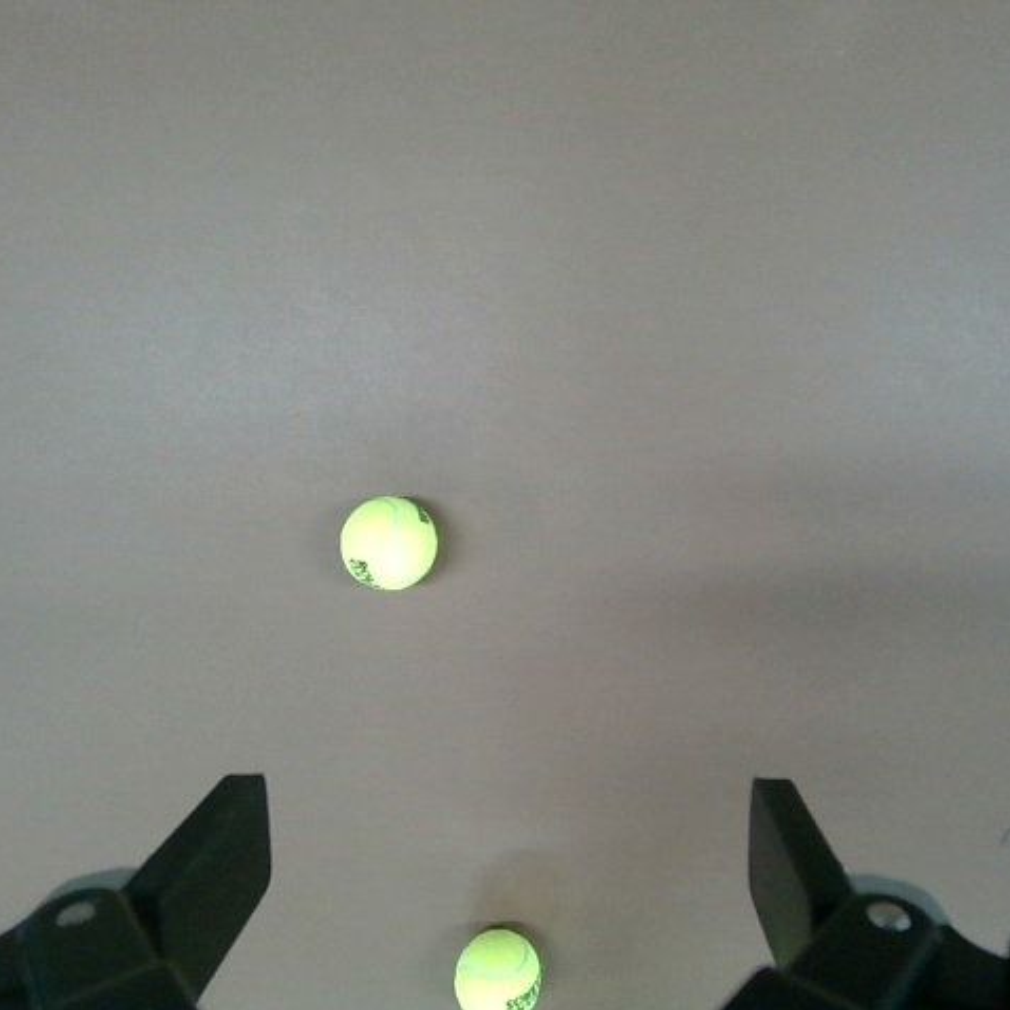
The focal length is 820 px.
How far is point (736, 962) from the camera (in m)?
0.677
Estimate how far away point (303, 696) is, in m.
0.647
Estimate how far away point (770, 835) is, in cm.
13.9
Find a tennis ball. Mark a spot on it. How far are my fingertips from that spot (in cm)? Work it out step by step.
Where the fingertips would meet: pixel (508, 825), depth ~ 16.4 cm
Tennis ball: pixel (499, 962), depth ~ 63.0 cm
Ahead = object depth - fingertip depth = 63.0 - 16.4 = 46.6 cm
Right of the fingertips ~ -3.7 cm
Down from the fingertips ~ 28.3 cm
Distance = sqrt(ahead**2 + right**2 + down**2) = sqrt(46.6**2 + (-3.7)**2 + 28.3**2) = 54.6 cm
